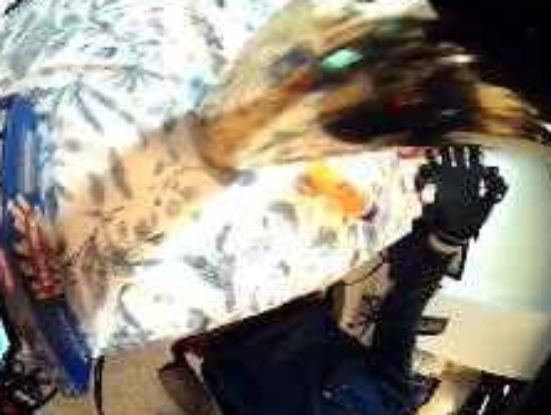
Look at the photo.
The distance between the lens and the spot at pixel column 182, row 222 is 217 millimeters.
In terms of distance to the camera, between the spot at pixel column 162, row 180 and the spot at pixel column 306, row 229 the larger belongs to the spot at pixel column 306, row 229.
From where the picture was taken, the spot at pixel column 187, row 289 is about 221 millimeters away.
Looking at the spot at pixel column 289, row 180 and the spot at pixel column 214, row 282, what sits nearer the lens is the spot at pixel column 214, row 282.
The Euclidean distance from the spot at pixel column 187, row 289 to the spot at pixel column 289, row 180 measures 216 millimeters.
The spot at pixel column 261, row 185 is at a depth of 276 millimeters.
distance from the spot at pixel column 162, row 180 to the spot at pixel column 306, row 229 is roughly 233 millimeters
